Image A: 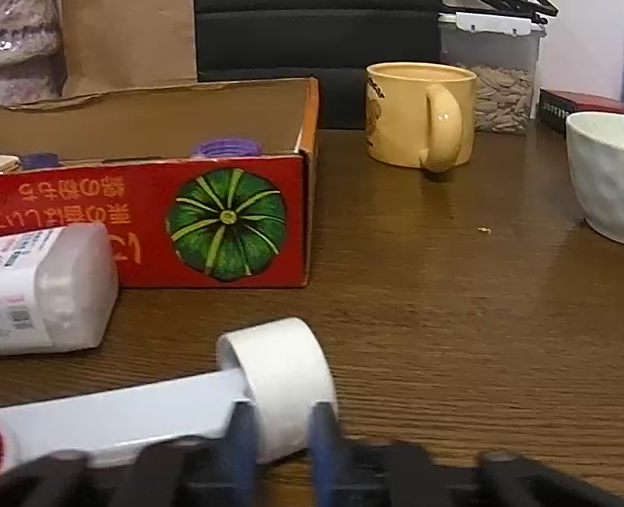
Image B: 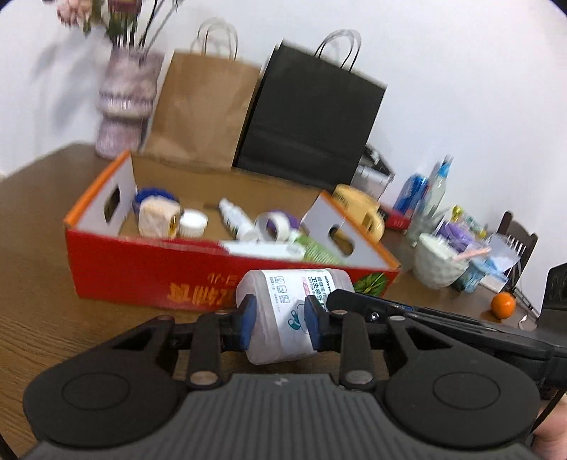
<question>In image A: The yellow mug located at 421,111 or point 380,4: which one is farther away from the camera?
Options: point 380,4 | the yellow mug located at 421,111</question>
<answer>point 380,4</answer>
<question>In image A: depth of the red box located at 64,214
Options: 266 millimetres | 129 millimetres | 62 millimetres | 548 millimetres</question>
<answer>266 millimetres</answer>
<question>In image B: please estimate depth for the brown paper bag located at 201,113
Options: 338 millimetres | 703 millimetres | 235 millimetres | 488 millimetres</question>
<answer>488 millimetres</answer>
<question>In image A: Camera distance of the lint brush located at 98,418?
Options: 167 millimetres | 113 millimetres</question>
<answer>167 millimetres</answer>
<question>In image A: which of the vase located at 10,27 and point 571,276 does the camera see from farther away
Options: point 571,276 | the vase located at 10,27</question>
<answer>the vase located at 10,27</answer>
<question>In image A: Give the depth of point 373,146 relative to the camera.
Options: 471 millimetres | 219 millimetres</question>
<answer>471 millimetres</answer>
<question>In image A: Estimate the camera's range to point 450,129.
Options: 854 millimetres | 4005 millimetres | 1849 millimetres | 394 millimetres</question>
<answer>394 millimetres</answer>
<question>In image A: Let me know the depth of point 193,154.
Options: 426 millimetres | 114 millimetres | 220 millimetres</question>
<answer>426 millimetres</answer>
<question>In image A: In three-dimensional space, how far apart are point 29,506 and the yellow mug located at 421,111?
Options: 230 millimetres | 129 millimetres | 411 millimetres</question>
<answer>411 millimetres</answer>
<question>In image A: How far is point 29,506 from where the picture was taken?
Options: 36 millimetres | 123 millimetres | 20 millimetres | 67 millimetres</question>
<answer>67 millimetres</answer>
